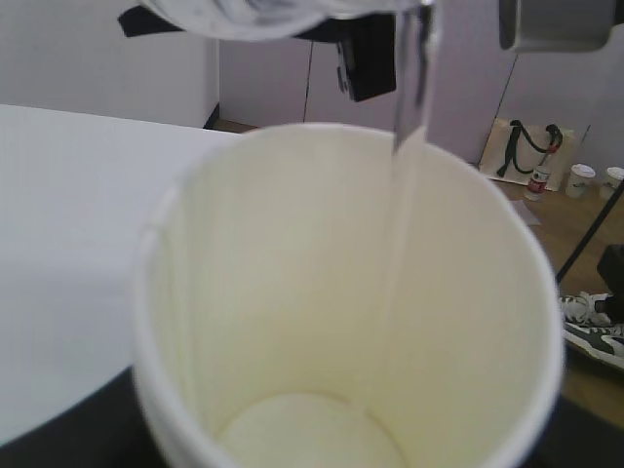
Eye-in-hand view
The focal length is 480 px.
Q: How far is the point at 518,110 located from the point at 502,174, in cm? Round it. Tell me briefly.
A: approx 29 centimeters
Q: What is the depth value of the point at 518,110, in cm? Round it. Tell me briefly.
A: Looks like 209 centimeters.
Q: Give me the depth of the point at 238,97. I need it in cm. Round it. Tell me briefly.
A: Maybe 218 centimeters.
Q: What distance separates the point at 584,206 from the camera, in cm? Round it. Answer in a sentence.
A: It's about 209 centimeters away.
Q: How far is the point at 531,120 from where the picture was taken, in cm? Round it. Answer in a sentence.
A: I'd say 211 centimeters.
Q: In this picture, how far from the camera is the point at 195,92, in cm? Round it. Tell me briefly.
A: Roughly 172 centimeters from the viewpoint.
